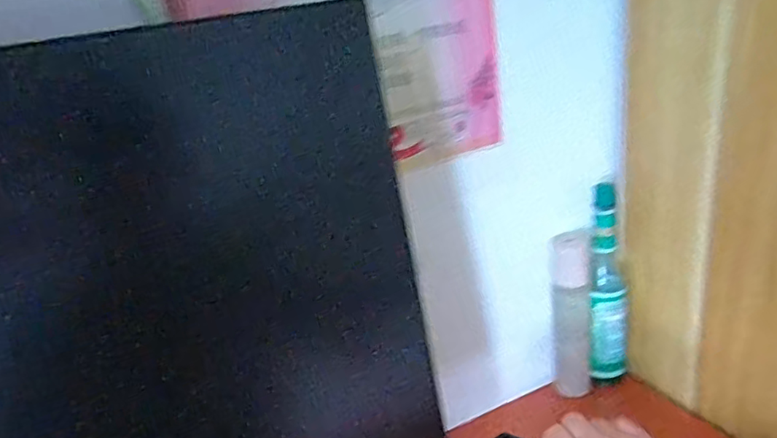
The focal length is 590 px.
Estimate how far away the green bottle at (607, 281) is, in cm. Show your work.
Edge pixels: (609, 181), (608, 382)
True size ≈ 22.9 cm
Apparent size = √((609 − 608)² + (382 − 181)²) = 201 px
Distance = focal length × true size / apparent size = 590 × 22.9 / 201 = 67.2 cm
